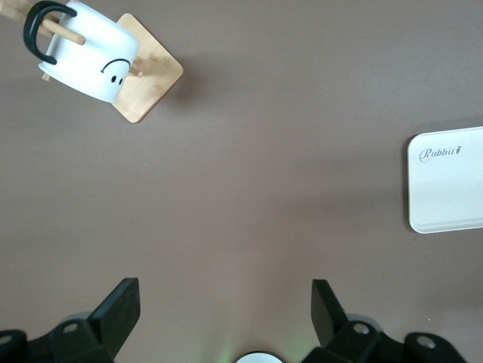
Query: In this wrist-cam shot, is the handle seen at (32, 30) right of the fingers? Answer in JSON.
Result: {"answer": false}
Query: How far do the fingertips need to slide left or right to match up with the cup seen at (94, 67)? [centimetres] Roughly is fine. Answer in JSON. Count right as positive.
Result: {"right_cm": -16}
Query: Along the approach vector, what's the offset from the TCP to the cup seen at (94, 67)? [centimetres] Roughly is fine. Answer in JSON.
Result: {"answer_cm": 18}
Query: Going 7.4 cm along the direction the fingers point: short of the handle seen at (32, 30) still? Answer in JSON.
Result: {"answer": true}
